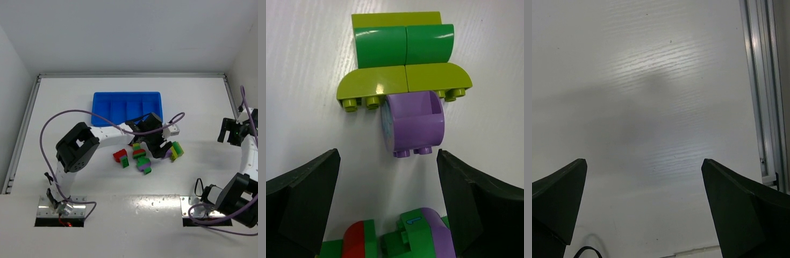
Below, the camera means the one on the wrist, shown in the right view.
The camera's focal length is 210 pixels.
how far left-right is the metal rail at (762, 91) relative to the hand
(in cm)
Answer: 14.7 cm to the right.
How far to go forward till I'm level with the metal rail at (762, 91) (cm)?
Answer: 12.6 cm.
